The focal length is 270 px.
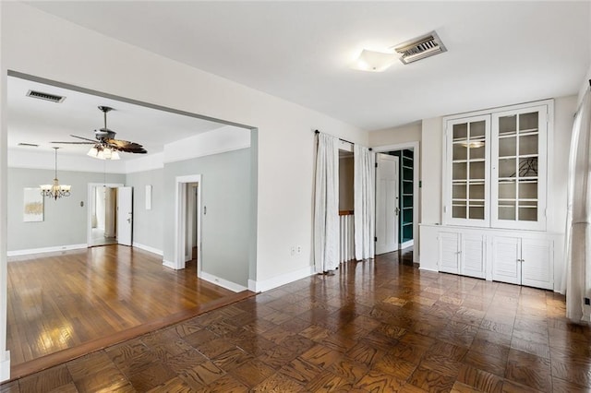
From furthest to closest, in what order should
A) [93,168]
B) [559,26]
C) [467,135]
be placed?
[93,168]
[467,135]
[559,26]

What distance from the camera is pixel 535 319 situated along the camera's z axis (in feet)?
9.36

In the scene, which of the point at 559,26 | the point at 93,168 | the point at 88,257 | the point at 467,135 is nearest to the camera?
the point at 559,26

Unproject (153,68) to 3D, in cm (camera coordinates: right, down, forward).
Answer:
(-136, -123, 261)

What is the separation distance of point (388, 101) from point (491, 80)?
4.02 feet

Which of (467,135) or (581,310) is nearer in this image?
(581,310)

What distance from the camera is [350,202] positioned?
6344 mm

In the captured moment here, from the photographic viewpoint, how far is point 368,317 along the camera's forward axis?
289 cm

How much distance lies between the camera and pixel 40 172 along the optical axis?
26.0ft

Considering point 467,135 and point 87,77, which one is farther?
point 467,135

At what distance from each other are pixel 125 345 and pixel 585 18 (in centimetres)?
453

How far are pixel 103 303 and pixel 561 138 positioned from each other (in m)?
7.03

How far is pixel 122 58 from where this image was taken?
94.7 inches

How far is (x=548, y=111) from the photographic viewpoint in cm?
383

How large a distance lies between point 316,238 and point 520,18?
3.47m

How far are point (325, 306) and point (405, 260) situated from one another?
3.05 m

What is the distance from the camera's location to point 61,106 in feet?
13.0

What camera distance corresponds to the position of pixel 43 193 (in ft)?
25.9

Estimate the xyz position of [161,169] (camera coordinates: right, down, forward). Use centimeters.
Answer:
(-386, -78, 780)

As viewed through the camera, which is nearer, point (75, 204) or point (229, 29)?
point (229, 29)

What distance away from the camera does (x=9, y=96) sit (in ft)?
11.8

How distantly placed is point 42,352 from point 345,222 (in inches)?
181

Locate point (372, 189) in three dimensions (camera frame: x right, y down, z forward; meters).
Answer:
(1.63, -0.15, 5.73)
